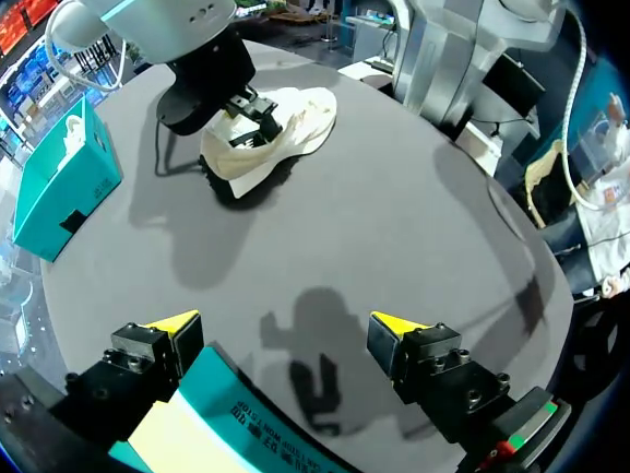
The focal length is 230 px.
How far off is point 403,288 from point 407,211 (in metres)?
0.13

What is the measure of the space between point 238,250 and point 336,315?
6.54 inches

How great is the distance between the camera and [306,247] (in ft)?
1.08

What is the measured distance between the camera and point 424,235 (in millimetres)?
345

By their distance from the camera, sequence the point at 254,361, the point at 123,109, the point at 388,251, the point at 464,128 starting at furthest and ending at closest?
the point at 464,128, the point at 123,109, the point at 388,251, the point at 254,361

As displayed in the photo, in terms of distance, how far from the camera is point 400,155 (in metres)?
0.40

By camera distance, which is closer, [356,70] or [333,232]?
[333,232]

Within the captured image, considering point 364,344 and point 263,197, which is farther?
point 263,197

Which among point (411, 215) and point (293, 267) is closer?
point (293, 267)

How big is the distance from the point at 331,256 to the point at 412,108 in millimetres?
718

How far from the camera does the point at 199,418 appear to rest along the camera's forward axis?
122mm

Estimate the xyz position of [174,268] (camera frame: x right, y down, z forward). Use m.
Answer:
(-0.215, 0.050, 0.306)

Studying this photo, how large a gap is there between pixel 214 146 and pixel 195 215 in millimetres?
120

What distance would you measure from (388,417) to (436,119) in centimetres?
91.6

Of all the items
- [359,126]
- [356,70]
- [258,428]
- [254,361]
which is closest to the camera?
[258,428]

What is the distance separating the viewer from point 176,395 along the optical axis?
12.8cm

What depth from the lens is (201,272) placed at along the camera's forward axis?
0.31m

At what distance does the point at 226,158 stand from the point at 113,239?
283 mm

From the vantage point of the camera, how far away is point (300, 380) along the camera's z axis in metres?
0.26

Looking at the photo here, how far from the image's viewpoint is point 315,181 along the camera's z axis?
37.2 cm

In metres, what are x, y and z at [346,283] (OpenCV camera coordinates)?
(0.044, 0.065, 0.313)

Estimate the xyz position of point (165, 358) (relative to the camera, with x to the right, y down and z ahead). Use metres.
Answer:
(-0.052, 0.044, 0.061)

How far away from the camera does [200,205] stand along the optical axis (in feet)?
1.14
